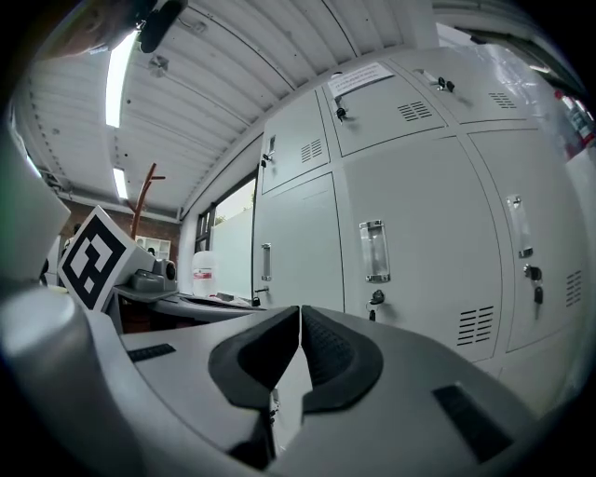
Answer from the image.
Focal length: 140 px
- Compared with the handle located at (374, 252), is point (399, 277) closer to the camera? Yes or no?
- yes
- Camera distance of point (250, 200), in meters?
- 2.012 meters
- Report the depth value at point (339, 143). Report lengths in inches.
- 12.4 inches
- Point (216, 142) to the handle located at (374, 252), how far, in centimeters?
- 245.4 centimeters
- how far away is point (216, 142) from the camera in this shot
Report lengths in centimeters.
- 166.8 centimeters
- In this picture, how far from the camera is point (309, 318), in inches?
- 3.6 inches
